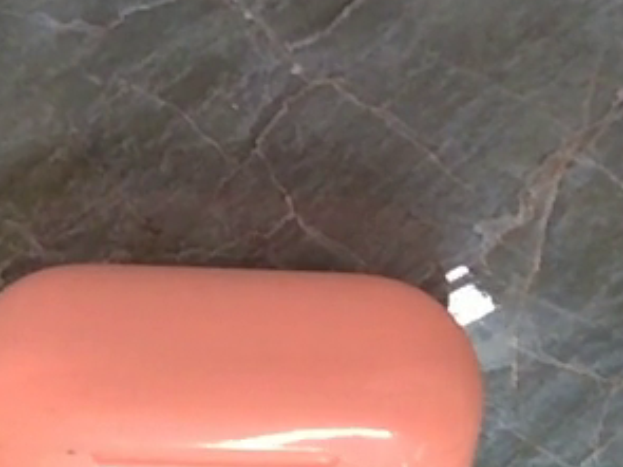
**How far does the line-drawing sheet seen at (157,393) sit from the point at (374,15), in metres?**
There isn't a line-drawing sheet in this view.

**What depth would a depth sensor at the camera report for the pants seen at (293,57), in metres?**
I'd need a view that shows the pants, and this one doesn't.

